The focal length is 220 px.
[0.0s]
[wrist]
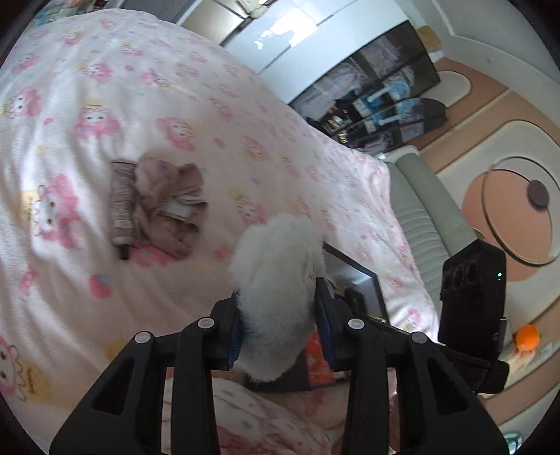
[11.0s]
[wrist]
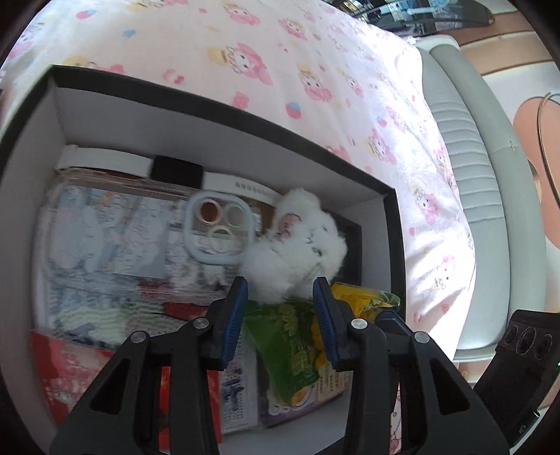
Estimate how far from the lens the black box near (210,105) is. About 9.5 centimeters
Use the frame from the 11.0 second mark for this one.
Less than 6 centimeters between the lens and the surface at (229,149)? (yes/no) No
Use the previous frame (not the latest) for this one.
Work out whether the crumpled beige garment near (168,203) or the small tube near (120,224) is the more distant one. The crumpled beige garment
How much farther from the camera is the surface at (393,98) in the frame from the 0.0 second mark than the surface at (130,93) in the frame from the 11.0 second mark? 158.8 centimeters
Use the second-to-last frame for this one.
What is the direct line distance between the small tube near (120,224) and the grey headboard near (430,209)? About 144.6 centimeters
